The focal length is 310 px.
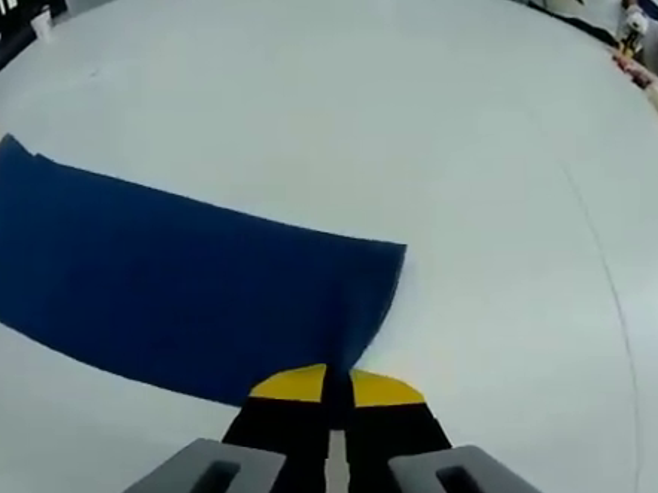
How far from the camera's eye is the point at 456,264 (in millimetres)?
154

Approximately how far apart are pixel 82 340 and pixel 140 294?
44 mm

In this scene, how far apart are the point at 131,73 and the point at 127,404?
32.5 cm

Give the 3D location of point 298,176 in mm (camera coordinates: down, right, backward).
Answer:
(-41, -18, -181)

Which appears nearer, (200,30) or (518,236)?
(518,236)

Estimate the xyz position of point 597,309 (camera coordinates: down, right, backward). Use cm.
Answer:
(4.2, 16.4, -13.9)

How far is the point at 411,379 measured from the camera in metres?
0.125

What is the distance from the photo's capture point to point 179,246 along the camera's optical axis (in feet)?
0.476

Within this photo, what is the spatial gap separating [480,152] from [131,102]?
300 mm

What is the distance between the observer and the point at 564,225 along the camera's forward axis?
169 millimetres

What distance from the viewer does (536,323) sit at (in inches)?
5.37

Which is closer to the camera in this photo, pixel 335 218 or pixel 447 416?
pixel 447 416

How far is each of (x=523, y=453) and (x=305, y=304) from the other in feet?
0.421

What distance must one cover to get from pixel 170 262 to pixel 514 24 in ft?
2.187

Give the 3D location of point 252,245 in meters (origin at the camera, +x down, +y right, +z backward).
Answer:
(0.000, -0.037, -0.149)

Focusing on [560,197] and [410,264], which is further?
[560,197]

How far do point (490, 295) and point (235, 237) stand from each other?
0.431ft

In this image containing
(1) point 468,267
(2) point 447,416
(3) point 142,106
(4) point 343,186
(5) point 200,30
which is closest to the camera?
(2) point 447,416

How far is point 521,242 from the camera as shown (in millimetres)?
162

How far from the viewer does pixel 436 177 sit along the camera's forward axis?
185 millimetres

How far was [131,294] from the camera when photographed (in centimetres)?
13.0

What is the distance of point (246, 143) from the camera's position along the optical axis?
0.641 ft

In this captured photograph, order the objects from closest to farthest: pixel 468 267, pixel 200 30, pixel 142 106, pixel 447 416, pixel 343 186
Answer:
pixel 447 416 < pixel 468 267 < pixel 343 186 < pixel 142 106 < pixel 200 30
